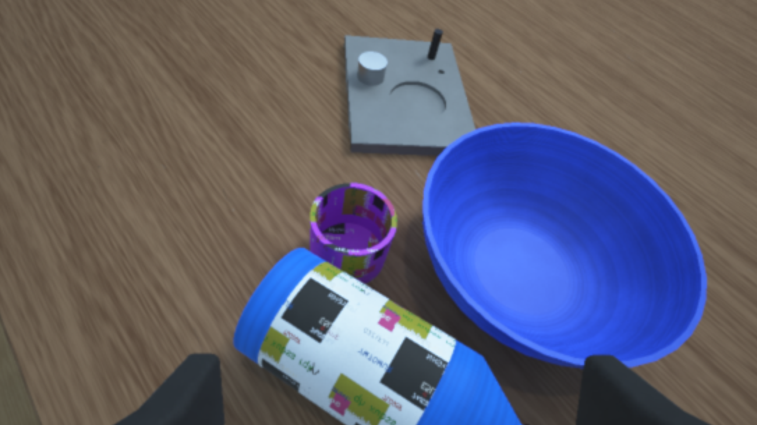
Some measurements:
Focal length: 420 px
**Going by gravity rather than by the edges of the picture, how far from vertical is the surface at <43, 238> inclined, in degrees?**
90°

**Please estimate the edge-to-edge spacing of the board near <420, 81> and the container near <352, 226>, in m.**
0.066 m

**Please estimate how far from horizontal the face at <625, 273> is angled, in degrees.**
48°

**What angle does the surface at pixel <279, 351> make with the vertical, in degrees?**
35°

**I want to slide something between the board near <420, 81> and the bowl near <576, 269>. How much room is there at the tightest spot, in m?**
0.040 m

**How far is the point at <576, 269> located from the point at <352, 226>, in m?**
0.158 m

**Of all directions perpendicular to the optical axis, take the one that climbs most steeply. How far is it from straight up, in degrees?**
53°

